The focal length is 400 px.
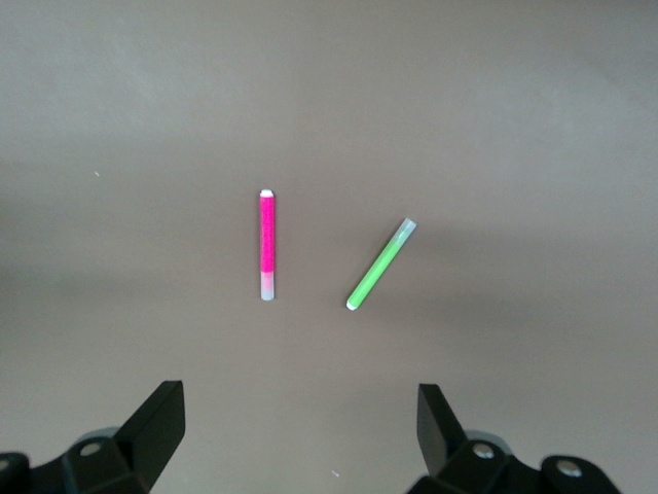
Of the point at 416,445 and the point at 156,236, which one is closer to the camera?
the point at 156,236

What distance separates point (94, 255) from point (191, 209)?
13.1 cm

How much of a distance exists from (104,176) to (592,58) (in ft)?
1.871

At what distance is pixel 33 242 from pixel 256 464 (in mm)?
408

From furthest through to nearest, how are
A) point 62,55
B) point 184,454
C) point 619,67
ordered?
point 184,454 > point 619,67 > point 62,55

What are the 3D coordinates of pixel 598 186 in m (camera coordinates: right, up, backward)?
(0.330, 0.076, -0.486)

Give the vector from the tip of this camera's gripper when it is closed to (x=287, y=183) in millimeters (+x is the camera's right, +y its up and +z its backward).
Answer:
(-40, 135, -299)

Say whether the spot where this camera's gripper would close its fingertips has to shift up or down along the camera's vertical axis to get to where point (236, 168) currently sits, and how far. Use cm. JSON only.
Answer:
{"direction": "up", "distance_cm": 15.1}

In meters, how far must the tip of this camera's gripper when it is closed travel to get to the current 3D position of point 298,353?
0.365

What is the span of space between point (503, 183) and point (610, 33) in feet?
0.646

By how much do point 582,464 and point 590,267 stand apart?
19.64 inches

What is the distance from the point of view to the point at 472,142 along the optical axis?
0.463 metres

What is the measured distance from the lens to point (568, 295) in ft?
1.709

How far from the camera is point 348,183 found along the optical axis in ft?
1.531

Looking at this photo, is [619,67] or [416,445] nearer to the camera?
[619,67]

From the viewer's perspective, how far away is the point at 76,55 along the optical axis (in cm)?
41.5

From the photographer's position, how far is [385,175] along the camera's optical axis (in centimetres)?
46.7

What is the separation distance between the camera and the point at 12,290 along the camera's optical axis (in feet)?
1.557

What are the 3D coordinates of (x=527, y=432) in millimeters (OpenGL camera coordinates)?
(285, -267, -573)

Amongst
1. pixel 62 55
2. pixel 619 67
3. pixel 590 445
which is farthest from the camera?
pixel 590 445

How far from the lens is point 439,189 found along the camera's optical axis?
47.5cm

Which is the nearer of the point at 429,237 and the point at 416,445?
the point at 429,237

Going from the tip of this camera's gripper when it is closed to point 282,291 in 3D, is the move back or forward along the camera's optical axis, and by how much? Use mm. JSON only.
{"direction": "forward", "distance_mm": 332}

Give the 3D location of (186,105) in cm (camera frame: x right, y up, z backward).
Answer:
(-15.9, 15.7, -43.4)

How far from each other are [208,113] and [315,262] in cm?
20.9

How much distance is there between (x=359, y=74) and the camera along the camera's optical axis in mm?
437

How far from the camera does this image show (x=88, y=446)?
10.7 cm
